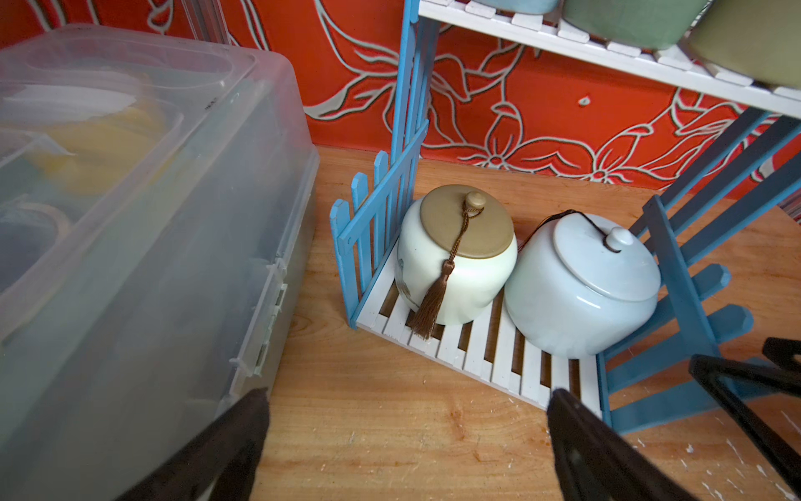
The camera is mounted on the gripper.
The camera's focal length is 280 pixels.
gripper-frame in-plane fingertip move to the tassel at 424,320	Right 2.0 centimeters; down 11.4 centimeters
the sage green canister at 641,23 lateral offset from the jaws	Right 14.0 centimeters
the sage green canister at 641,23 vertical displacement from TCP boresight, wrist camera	Up 12.1 centimeters
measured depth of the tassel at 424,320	29.4 centimeters
